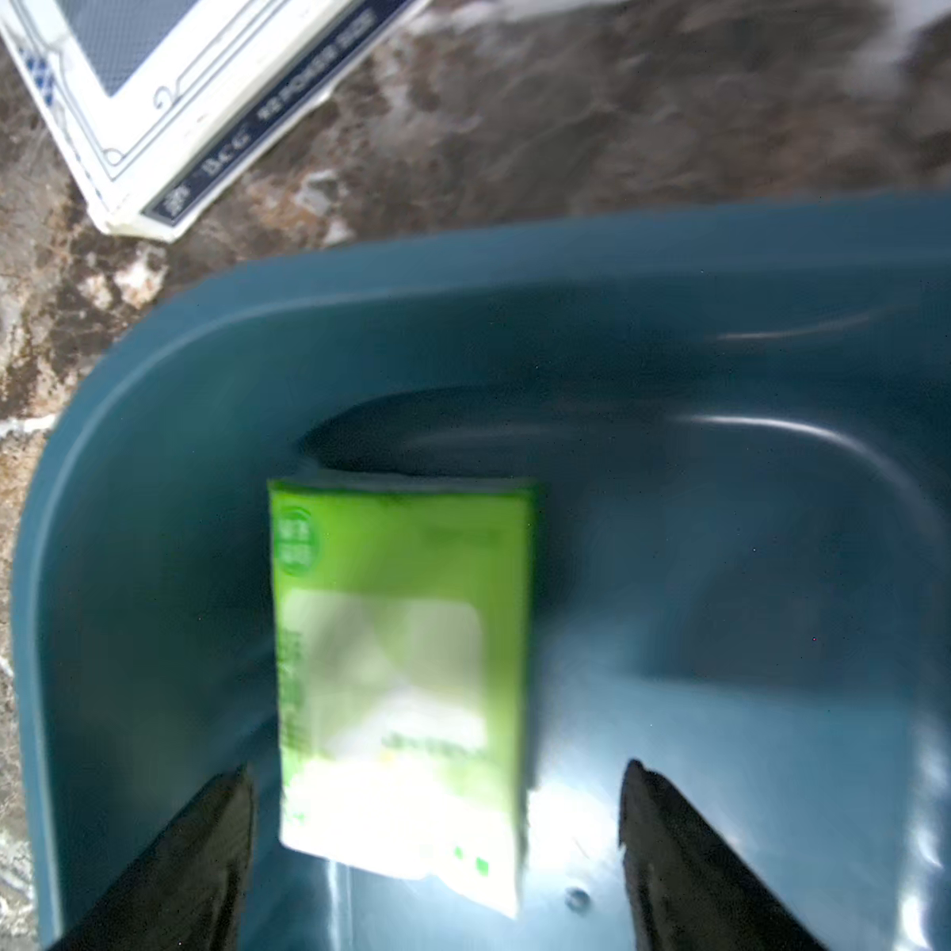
(1) In the real world, how wide is the green pack at (402, 559), in millimetres? Spell it out.
Solution: forty-seven millimetres
(2) What is the length of the green pack at (402, 559) at its widest or tallest, whichever is longer, in millimetres? Spell it out.
Solution: seventy-two millimetres
(3) Tell me the distance between the camera and the green pack at (402, 559). (Unit: millimetres) Spell it out.
Solution: ninety-five millimetres
